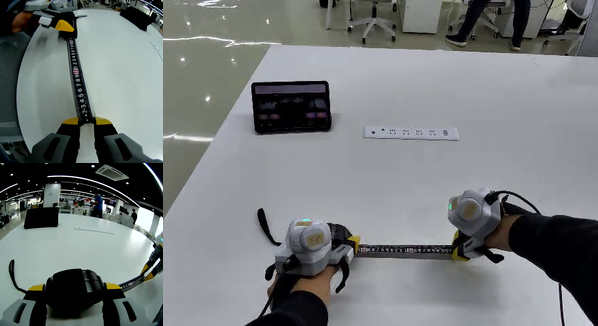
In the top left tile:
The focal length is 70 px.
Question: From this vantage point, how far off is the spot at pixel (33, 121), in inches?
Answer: 4.9 inches

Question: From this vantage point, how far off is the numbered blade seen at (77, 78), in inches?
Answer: 5.3 inches

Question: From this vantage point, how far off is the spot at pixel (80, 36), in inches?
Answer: 7.8 inches

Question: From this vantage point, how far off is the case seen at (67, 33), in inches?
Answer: 6.8 inches

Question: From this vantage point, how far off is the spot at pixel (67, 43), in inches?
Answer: 7.4 inches

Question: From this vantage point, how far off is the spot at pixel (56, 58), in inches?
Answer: 6.8 inches

